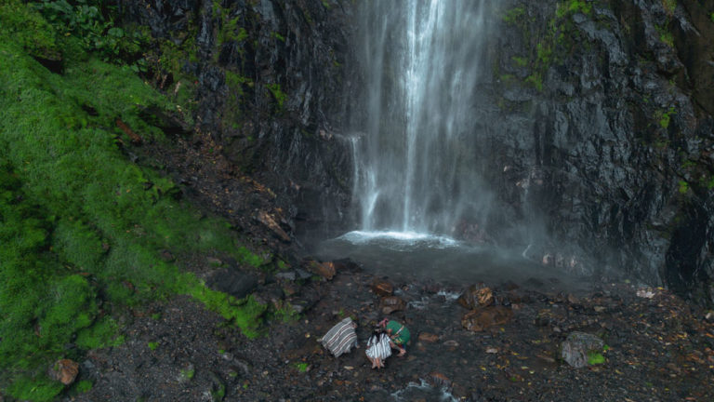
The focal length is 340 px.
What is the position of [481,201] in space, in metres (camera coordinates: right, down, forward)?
(6.67, 0.02, 18.48)

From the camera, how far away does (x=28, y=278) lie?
6.88 meters

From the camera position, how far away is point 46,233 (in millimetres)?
7609

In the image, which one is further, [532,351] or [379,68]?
[379,68]

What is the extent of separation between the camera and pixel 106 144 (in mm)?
9867

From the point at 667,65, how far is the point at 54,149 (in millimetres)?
19643

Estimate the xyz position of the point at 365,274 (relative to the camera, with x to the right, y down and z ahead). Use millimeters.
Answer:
(329, 2720, 12820)

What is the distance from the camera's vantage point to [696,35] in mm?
11617

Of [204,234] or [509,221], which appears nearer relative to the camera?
[204,234]

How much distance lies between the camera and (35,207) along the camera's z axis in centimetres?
785

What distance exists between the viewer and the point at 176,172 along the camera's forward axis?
37.5 feet

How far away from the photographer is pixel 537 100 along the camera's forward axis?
656 inches

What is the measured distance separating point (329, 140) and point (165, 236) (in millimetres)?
10216

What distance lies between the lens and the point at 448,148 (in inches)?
768

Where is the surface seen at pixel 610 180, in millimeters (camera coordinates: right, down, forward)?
(10149, -838, 13781)

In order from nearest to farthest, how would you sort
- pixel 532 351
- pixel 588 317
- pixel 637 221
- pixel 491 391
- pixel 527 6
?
pixel 491 391
pixel 532 351
pixel 588 317
pixel 637 221
pixel 527 6

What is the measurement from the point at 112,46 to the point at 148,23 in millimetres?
2067

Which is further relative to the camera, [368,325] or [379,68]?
[379,68]

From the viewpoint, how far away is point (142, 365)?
22.4 feet

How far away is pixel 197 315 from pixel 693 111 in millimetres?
16582

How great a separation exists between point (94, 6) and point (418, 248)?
16.9 metres

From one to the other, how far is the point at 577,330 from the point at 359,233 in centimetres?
1087

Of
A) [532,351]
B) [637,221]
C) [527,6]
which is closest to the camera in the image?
[532,351]
